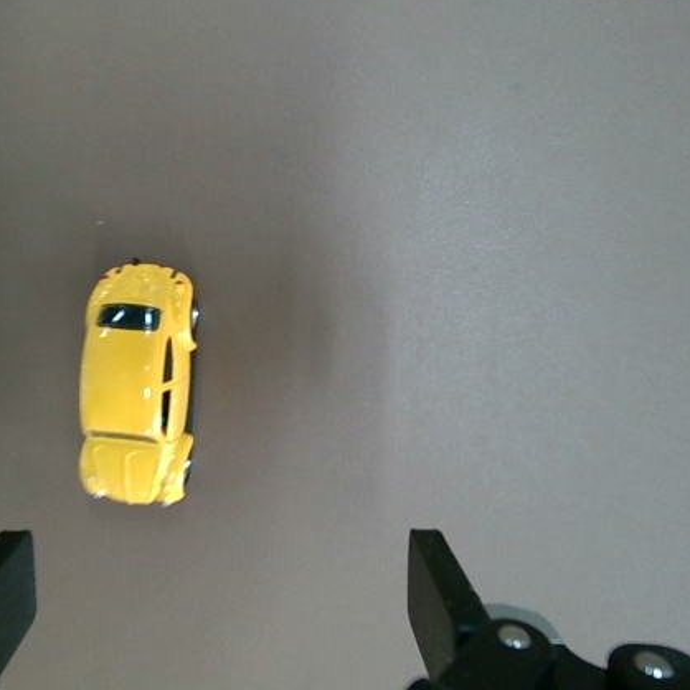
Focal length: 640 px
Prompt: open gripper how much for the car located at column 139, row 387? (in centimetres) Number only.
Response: 4.7

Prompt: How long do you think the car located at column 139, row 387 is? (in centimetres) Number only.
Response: 10.4

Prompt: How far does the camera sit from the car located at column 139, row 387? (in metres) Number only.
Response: 0.254

